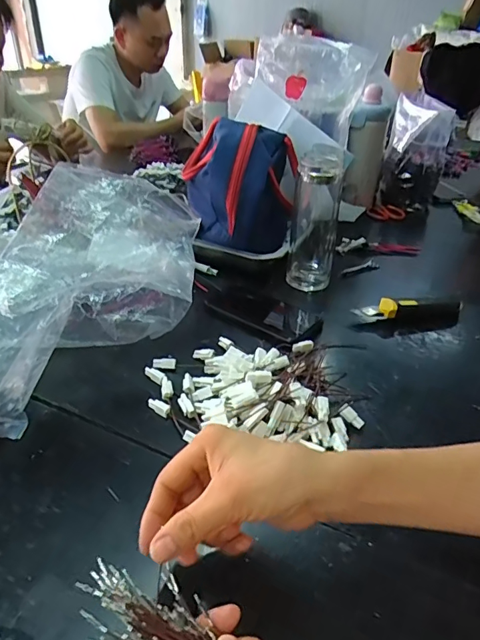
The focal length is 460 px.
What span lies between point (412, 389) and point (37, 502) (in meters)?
0.381

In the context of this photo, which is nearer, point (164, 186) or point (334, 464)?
point (334, 464)

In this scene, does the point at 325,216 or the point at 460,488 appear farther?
the point at 325,216

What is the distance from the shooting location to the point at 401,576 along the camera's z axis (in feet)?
1.060

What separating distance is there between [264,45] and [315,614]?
89.6 centimetres

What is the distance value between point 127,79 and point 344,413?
163.8 centimetres

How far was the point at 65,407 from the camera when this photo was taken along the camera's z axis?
1.520 ft

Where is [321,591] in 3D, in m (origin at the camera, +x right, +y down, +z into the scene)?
(0.056, 0.186, 0.314)

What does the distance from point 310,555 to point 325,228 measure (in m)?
0.569

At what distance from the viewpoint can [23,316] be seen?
1.625 ft

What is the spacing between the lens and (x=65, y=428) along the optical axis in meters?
0.438

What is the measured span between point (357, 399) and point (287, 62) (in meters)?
0.660

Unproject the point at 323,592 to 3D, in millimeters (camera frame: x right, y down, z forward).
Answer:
(57, 186, 314)

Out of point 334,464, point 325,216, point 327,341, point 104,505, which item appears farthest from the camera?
point 325,216

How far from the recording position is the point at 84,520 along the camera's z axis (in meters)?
0.357

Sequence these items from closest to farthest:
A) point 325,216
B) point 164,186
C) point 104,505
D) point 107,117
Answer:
1. point 104,505
2. point 325,216
3. point 164,186
4. point 107,117

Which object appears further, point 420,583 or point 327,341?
point 327,341

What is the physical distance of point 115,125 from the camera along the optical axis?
1.517 metres

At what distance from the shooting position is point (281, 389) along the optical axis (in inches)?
17.15

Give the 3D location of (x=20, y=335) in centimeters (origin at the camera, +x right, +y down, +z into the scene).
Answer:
(-23.8, 1.7, 49.8)

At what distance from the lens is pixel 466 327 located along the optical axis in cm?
60.4

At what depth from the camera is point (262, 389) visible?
44.7 centimetres

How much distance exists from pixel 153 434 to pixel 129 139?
1.337 meters
